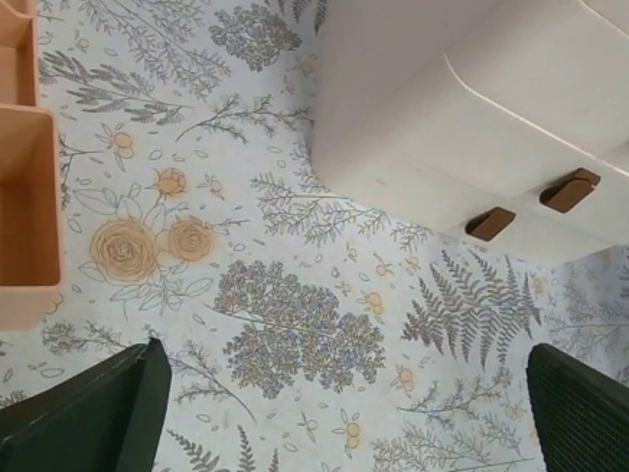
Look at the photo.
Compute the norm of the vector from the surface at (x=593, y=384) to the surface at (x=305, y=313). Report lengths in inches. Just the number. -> 12.7
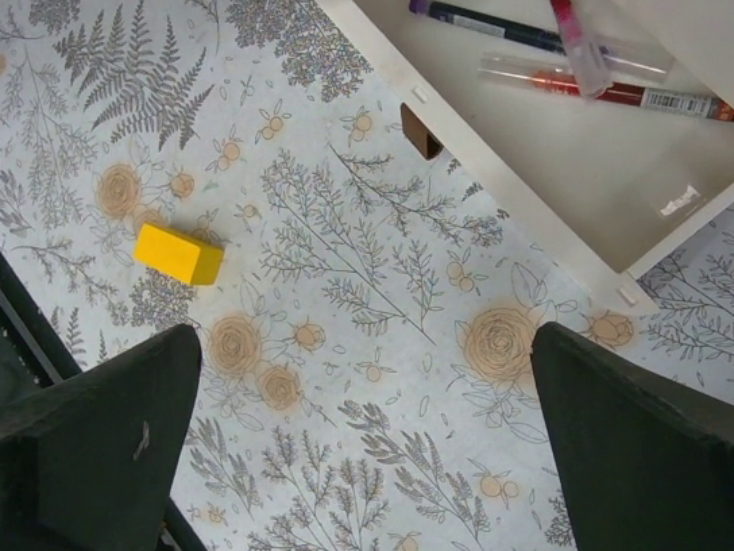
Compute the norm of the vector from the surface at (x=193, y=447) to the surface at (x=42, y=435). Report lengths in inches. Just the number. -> 13.0
